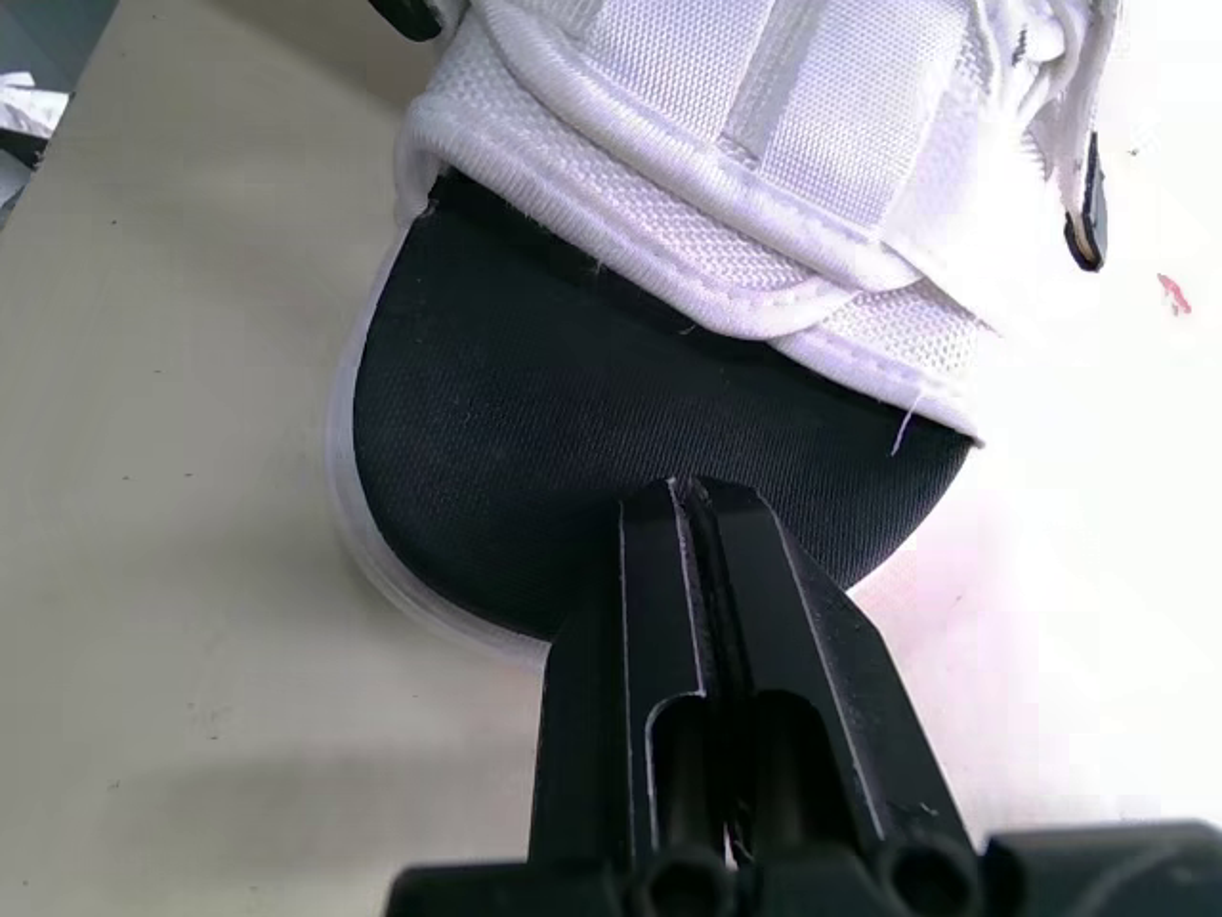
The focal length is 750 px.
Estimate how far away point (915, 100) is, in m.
0.095
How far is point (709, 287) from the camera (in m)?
0.097
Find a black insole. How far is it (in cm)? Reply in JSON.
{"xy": [531, 386], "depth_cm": 9.8}
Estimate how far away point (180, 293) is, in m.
0.116
